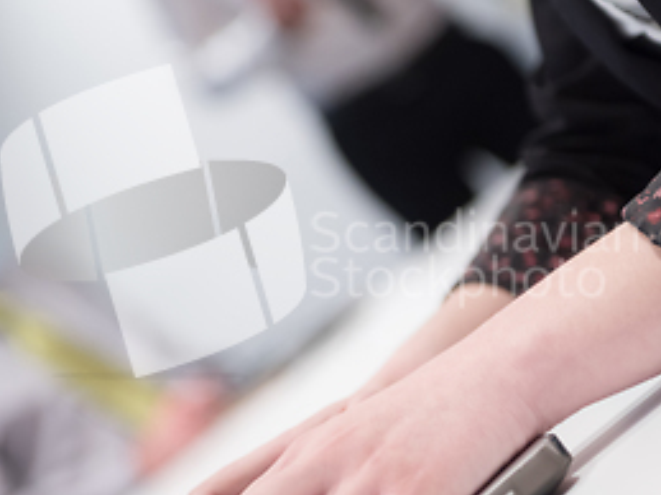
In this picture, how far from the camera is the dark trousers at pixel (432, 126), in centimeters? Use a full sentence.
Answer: Along the camera's viewing axis, the dark trousers at pixel (432, 126) is 215 cm out.
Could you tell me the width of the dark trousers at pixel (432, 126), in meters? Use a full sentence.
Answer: For the dark trousers at pixel (432, 126), the width is 0.38 m.
